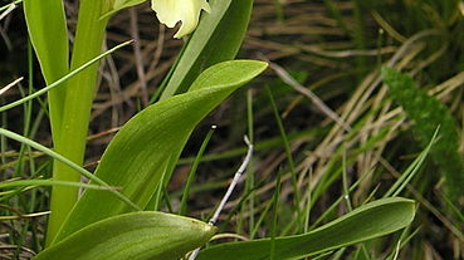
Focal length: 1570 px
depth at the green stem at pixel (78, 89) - 32.8 cm.
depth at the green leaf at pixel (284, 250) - 32.3 cm.
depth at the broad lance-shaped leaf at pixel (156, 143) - 31.3 cm.
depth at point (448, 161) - 40.4 cm.
